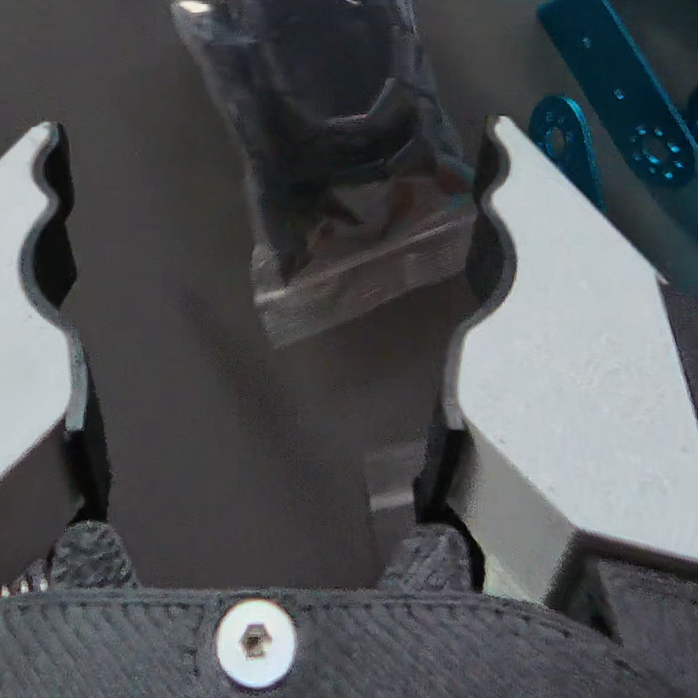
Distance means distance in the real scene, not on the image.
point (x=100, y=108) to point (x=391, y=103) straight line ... 0.07 m.
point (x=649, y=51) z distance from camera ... 0.20 m.
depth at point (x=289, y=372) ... 0.18 m.
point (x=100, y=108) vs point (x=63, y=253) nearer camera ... Point (x=63, y=253).
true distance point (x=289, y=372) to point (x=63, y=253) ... 0.08 m.
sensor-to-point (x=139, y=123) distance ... 0.16 m.
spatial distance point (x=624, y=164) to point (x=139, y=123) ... 0.14 m.
